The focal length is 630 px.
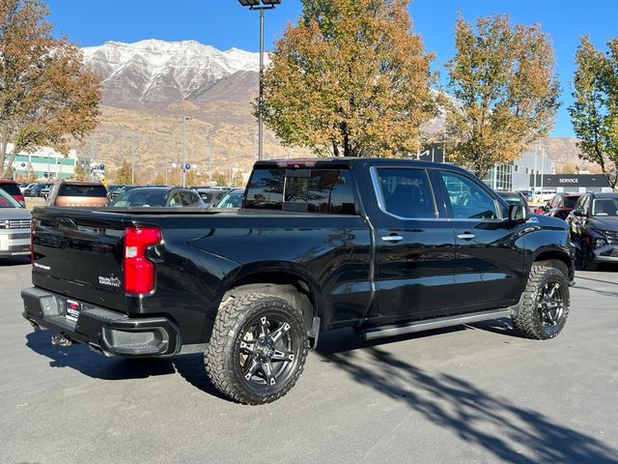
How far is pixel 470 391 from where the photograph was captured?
17.4ft

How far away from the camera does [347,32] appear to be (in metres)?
22.4

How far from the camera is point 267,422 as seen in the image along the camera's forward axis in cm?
457

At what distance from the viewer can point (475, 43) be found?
85.1 feet

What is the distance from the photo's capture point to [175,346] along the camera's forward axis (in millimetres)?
4484

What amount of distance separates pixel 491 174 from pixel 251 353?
67.4 metres

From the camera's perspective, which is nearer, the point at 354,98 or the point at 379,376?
the point at 379,376

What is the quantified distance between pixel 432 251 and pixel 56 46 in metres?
22.9

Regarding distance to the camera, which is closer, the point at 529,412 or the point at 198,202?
the point at 529,412

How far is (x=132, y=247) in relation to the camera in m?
4.33

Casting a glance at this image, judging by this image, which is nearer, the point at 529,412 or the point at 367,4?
the point at 529,412

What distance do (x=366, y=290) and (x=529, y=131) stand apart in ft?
78.6

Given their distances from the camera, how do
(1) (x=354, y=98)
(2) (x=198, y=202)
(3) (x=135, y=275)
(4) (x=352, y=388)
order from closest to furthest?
(3) (x=135, y=275) → (4) (x=352, y=388) → (2) (x=198, y=202) → (1) (x=354, y=98)

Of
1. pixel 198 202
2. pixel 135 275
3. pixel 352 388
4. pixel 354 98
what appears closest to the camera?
pixel 135 275

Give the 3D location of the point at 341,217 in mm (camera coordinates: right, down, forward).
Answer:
(281, -122, 5441)

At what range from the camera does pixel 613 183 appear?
2845cm

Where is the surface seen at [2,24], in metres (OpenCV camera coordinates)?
(-11.65, -7.87, 23.80)

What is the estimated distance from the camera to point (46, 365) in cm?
585

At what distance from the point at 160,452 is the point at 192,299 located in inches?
42.2

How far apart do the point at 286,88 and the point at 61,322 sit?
1921cm

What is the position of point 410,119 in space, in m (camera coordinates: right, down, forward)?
(3.95, -4.36, 24.27)

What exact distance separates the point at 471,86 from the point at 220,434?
24.3 meters

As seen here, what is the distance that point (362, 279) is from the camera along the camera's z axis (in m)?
5.50
